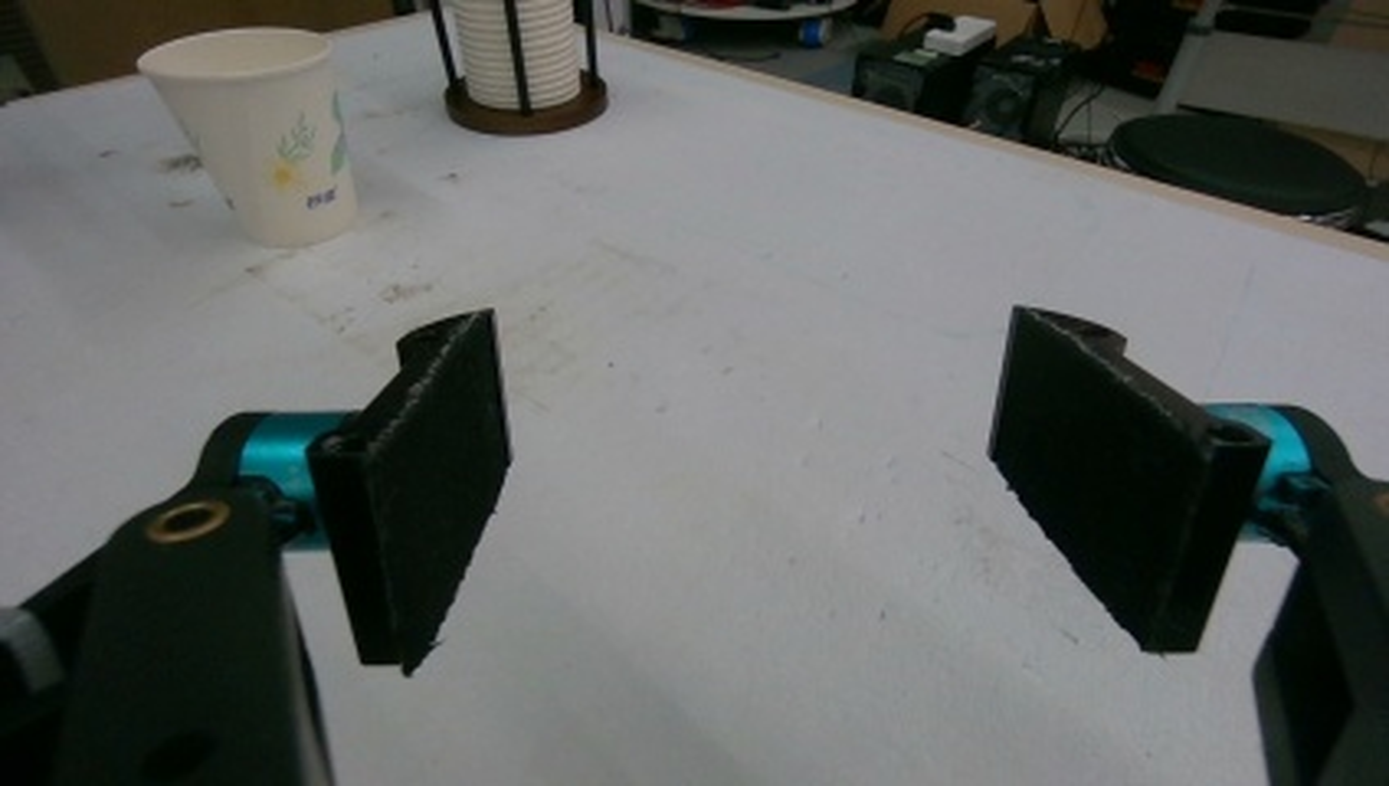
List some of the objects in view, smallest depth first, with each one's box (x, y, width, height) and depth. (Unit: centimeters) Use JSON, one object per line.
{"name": "white paper cup", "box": [138, 29, 219, 220], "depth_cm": 29.4}
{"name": "white paper cup stack", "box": [452, 0, 128, 111], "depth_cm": 42.9}
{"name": "black round stool", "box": [1111, 115, 258, 114], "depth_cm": 96.4}

